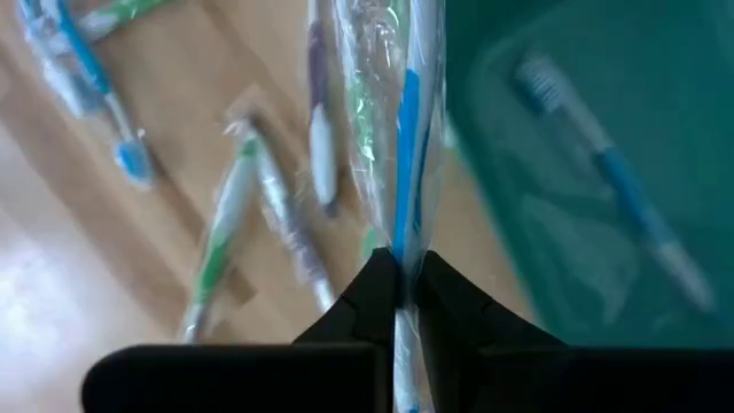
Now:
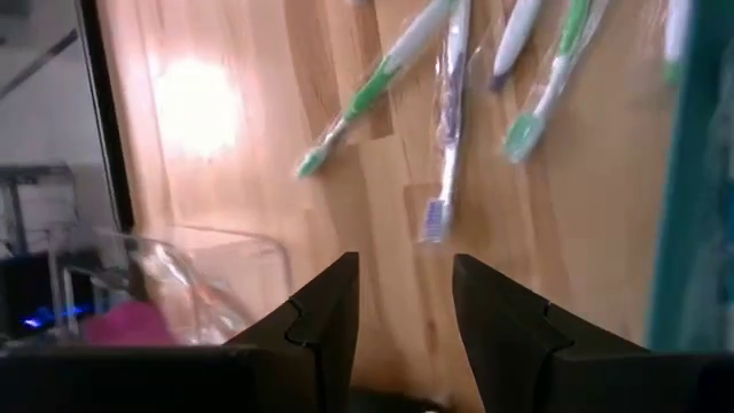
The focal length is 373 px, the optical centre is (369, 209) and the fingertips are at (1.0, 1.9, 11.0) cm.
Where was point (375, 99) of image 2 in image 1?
[222, 268]
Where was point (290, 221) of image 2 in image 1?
out of view
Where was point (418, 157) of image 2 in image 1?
[292, 304]
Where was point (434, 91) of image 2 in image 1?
[275, 239]
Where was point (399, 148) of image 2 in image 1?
[270, 304]
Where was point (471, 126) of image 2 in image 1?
[327, 255]
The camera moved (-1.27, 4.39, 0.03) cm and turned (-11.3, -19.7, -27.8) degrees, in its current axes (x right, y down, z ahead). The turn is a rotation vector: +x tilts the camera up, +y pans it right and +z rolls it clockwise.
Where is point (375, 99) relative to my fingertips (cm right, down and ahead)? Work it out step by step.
In image 1: (222, 268)
Lens distortion: small
With the camera's turn undone = (222, 268) rotated by (11.3, 19.7, 27.8) degrees = (360, 154)
Parallax in y = 154 − 99 = 55 px
Pixels from centre = 154 − 209 = -55 px
Depth = (focal length × move down − pixels from centre × move ahead) / parallax = (373 × 4.39 − (-55) × 0.03) / 55 = (1637.47 − (-1.65)) / 55 = 1639.12 / 55 = 29.8 cm
Right of the camera = (x − centre x) × depth / focal length = (375 − 369) × 29.8 / 373 = 0.5 cm
Down from the camera = (y − centre y) × depth / focal length = (99 − 209) × 29.8 / 373 = -8.8 cm
Offset = (right, down, depth) − fingertips = (0.5, -8.8, 29.8) − (1.0, 1.9, 11.0) = (-0.5, -10.7, 18.8) cm
Between the fingers? no
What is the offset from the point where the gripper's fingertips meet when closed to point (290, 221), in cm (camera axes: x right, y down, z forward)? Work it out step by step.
In image 1: out of view, so can't triangulate
Estimated depth ≈ 34.9 cm
Right of the camera = (x − centre x) × depth / focal length = (290 − 369) × 34.9 / 373 = -7.4 cm
Down from the camera = (y − centre y) × depth / focal length = (221 − 209) × 34.9 / 373 = 1.1 cm
Offset = (right, down, depth) − fingertips = (-7.4, 1.1, 34.9) − (1.0, 1.9, 11.0) = (-8.4, -0.8, 23.9) cm
Between the fingers? no
